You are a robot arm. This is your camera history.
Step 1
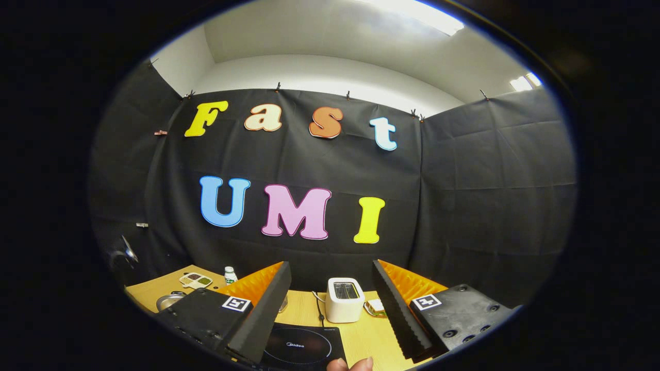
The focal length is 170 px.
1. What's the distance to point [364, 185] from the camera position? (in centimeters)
103.1
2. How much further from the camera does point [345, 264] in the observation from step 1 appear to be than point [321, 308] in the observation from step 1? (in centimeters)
34.6
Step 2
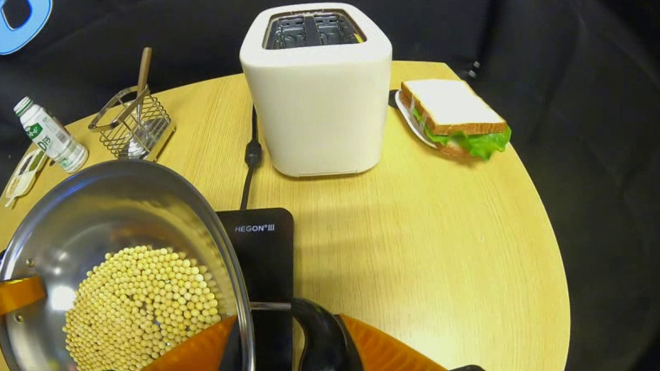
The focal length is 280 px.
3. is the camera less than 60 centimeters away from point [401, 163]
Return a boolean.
true
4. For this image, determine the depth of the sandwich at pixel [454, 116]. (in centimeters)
28.5
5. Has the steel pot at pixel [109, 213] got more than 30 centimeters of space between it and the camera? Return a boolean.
false
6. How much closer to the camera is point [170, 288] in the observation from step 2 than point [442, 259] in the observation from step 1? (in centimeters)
61.3
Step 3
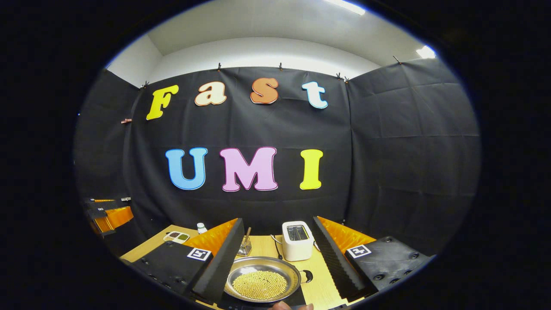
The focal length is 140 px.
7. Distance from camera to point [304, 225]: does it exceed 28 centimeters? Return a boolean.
true
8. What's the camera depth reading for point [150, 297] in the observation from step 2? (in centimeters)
16.3
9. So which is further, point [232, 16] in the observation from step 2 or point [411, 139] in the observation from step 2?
point [232, 16] in the observation from step 2
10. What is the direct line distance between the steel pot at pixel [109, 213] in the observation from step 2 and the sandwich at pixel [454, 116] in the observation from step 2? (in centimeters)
37.2
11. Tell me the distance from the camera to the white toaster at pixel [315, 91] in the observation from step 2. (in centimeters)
19.9
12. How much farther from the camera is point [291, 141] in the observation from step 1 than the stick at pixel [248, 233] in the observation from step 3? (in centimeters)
37.7
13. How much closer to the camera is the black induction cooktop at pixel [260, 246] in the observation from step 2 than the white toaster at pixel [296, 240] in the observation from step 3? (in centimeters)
28.6
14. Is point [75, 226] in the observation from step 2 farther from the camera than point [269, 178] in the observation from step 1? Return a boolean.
false
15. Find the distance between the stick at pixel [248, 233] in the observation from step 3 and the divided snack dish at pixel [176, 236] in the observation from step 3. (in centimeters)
52.0
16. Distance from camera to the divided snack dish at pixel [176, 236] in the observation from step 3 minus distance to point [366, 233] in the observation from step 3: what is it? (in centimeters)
-18.0
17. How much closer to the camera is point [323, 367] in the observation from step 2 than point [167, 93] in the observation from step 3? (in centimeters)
71.3
